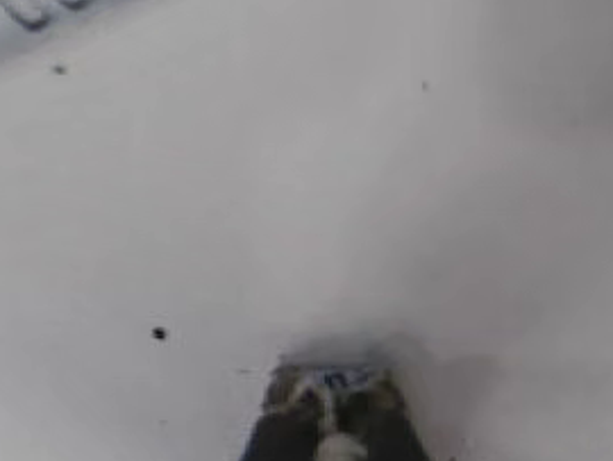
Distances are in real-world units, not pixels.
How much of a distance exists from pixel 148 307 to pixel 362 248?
2.7 cm

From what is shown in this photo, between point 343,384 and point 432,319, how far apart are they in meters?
0.013

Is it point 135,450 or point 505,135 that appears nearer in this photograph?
point 505,135

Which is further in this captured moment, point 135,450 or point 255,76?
point 135,450

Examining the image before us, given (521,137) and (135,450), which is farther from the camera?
(135,450)

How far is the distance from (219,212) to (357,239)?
0.016m

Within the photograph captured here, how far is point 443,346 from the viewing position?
12.9 cm

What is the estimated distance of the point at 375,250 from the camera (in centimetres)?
12.5

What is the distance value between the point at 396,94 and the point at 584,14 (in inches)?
0.82

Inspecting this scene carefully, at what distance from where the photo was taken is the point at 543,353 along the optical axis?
0.127m

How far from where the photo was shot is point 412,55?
4.57 inches

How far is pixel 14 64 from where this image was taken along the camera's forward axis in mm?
124

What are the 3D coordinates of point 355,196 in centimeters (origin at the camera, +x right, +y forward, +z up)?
(0.5, 12.3, 0.4)

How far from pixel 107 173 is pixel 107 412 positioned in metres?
0.032

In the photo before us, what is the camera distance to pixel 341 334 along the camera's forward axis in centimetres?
13.0

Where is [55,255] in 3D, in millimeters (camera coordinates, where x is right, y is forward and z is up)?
(-30, 132, -3)

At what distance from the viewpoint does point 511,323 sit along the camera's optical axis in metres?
0.126

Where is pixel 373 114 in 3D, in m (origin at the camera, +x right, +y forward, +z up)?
(0.007, 0.119, 0.012)

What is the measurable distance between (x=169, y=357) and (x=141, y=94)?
3.3 cm

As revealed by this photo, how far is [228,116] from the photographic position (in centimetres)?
12.2

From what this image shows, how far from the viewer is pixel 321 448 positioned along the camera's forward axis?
0.110m
